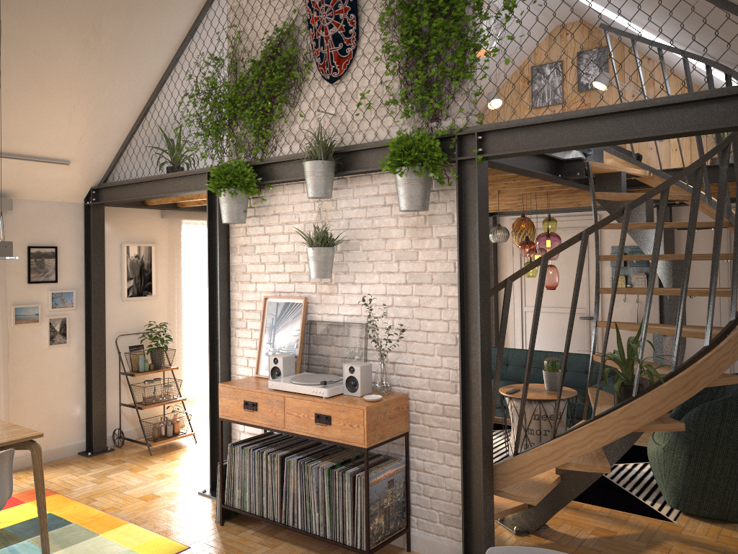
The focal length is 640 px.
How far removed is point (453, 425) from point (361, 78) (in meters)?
2.26

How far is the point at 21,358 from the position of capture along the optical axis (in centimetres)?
564

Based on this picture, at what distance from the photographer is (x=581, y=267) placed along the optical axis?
3.54 meters

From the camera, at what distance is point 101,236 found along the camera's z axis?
19.9ft

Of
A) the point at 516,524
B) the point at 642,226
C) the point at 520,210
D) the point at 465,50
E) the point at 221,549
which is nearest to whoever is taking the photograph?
the point at 465,50

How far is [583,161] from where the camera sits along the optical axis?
15.1ft

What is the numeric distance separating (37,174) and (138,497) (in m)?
2.86

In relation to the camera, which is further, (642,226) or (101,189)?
(101,189)

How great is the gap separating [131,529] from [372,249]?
8.05 ft

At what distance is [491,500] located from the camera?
362cm

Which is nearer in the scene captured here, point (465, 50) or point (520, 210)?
point (465, 50)

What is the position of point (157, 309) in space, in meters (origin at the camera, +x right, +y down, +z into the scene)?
(-2.23, 0.63, 6.74)

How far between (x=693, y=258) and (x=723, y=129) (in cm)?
163

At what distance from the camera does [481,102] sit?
8.72m

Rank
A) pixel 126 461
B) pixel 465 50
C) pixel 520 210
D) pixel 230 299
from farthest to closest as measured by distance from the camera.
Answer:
1. pixel 520 210
2. pixel 126 461
3. pixel 230 299
4. pixel 465 50

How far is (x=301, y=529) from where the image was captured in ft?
12.8

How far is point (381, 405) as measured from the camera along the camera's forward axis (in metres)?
3.70

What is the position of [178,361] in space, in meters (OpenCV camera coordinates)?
(-2.06, 1.20, 6.91)

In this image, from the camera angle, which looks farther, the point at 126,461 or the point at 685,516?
the point at 126,461

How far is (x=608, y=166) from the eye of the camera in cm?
479

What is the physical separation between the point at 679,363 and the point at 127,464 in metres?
4.58

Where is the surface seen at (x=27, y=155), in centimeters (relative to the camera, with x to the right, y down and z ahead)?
(-285, -79, 533)

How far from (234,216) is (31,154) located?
208 centimetres
